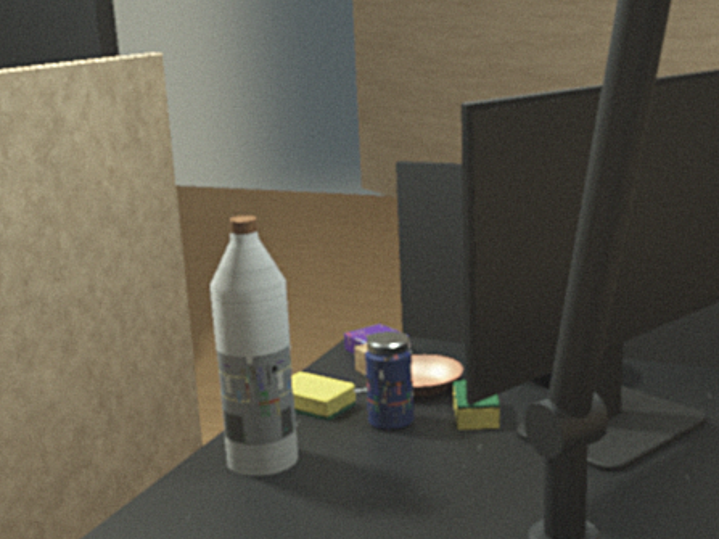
Operator: Estimate how far from the lens the jar at column 390, row 380 is. I need it in feet. Leave out the unit.
Robot: 4.3
Operator: Estimate how far from the lens the spot at pixel column 546, row 234 is. I need it in feet. Leave out the unit.
Robot: 3.7
Operator: Estimate how far from the lens the sponge at column 475, row 414 is. I need it in feet. Leave out the unit.
Robot: 4.3
